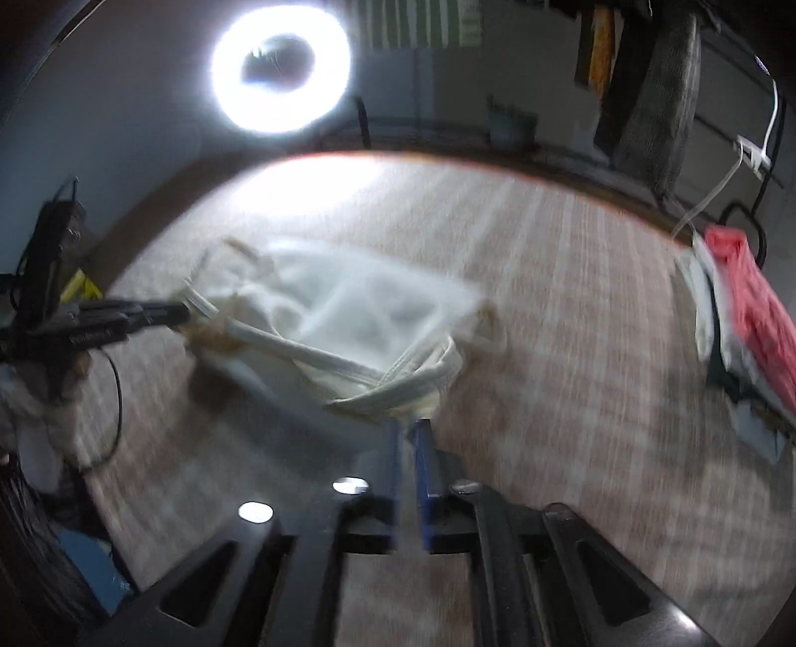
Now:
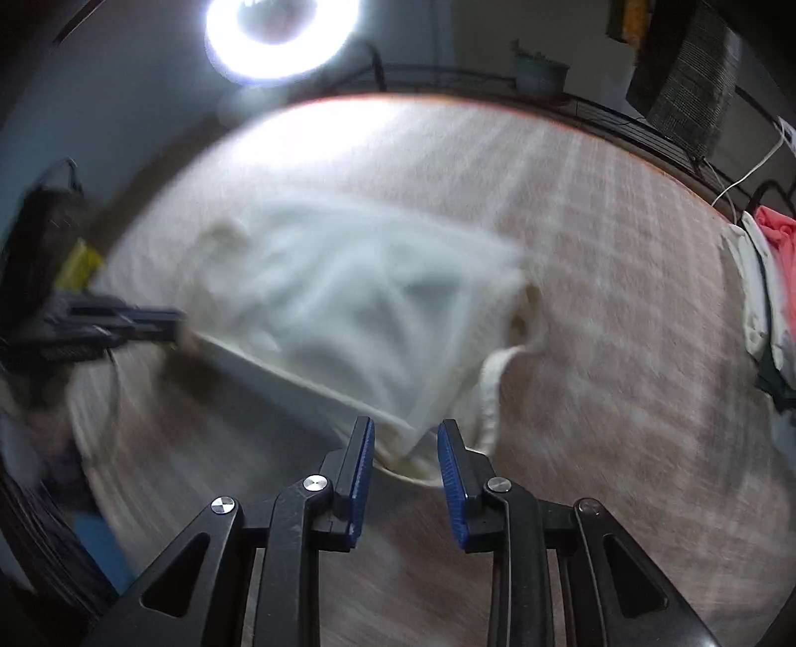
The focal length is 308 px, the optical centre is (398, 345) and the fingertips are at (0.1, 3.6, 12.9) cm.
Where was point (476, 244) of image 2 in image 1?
[445, 288]
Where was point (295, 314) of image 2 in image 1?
[299, 334]
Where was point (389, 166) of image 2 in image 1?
[373, 222]
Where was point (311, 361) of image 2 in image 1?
[314, 373]
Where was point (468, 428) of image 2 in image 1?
[439, 430]
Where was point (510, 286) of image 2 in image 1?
[472, 321]
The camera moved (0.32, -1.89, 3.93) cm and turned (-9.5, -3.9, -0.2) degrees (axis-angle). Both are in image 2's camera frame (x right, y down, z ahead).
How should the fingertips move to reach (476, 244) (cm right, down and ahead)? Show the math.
In image 1: (445, 288)
Lens distortion: too large to triangulate
Depth ≈ 15.9 cm
Right of the camera ≈ 4.3 cm
Down from the camera ≈ -5.5 cm
From the fingertips = (right, down, depth) - fingertips = (4.3, -5.5, 15.9) - (0.1, 3.6, 12.9) = (4.2, -9.1, 3.0) cm
Between the fingers? no
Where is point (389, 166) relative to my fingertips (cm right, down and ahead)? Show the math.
In image 1: (373, 222)
Lens distortion: too large to triangulate
Depth ≈ 25.0 cm
Right of the camera ≈ -0.8 cm
Down from the camera ≈ -16.5 cm
From the fingertips = (right, down, depth) - fingertips = (-0.8, -16.5, 25.0) - (0.1, 3.6, 12.9) = (-0.9, -20.1, 12.1) cm
Between the fingers? no
